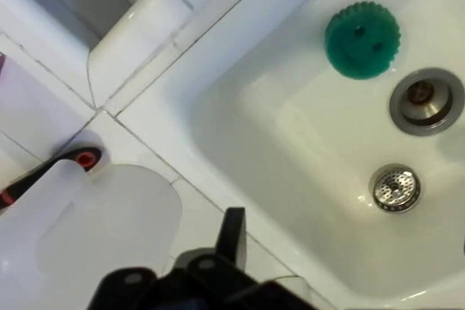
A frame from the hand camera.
In the real world, how wide is the green scrubber at (362, 35), in millimetres? Leave out the unit. 99
would the round metal drain at (394, 188) be more than 40 mm across yes
Depth-wise, the round metal drain at (394, 188) or the green scrubber at (362, 35): which comes first? green scrubber
I'm wondering how far the green scrubber at (362, 35) is from the round metal drain at (394, 188). Give it in millimetres. Leave out the unit. 277
